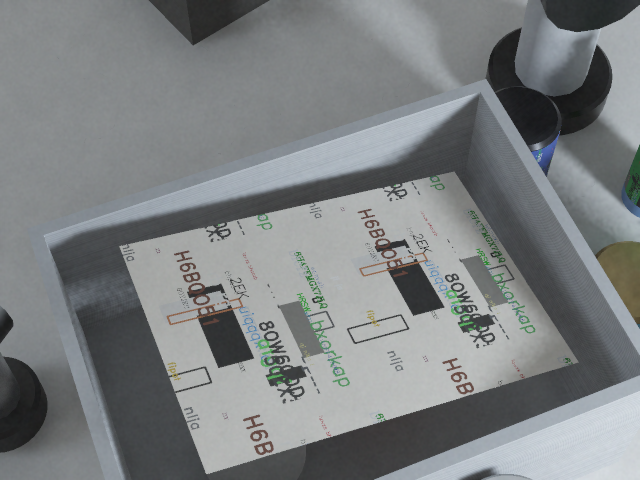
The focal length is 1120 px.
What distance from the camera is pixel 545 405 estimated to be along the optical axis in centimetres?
98.1

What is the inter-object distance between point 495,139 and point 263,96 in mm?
303

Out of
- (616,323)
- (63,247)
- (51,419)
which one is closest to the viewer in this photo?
(616,323)

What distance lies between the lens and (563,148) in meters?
1.13

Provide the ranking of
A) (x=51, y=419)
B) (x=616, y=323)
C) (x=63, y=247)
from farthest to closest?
(x=51, y=419) → (x=63, y=247) → (x=616, y=323)

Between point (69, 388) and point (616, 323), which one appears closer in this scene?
point (616, 323)

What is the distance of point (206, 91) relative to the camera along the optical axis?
45.99 inches

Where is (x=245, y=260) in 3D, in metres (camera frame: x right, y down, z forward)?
(-0.058, 0.016, 0.880)

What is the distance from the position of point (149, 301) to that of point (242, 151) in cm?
32.0

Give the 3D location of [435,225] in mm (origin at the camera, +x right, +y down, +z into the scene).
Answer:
(95, -12, 929)

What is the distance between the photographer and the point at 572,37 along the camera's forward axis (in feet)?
3.42

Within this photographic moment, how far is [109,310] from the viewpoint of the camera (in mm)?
1009

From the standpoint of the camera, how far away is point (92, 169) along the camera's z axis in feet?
3.67

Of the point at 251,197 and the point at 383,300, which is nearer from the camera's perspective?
the point at 383,300

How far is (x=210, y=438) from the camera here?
0.77 m

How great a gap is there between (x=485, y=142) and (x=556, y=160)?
0.17 m

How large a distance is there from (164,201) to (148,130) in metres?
0.26

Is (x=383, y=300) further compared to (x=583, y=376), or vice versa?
(x=583, y=376)

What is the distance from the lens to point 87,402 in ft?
2.64

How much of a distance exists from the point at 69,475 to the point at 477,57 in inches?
23.42

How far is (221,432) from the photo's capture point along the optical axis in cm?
77.6

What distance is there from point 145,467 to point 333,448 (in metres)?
0.16

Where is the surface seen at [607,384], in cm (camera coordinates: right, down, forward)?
(22.9, 11.5, 89.6)
